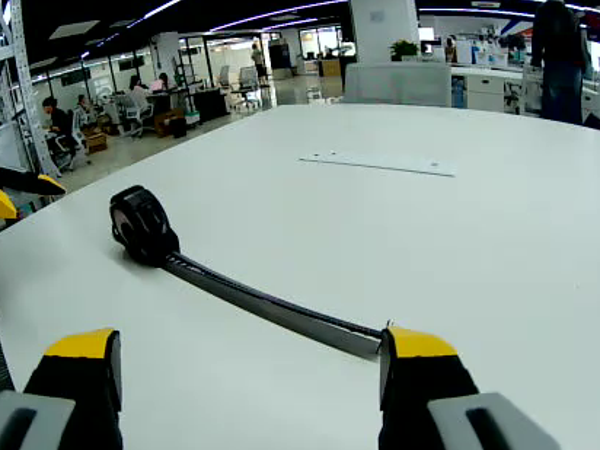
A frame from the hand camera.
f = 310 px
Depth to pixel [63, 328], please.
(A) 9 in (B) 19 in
A
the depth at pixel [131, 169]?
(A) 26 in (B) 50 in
A
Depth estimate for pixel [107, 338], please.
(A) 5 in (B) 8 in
A
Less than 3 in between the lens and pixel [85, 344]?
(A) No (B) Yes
A
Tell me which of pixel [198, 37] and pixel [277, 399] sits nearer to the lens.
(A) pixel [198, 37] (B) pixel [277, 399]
B
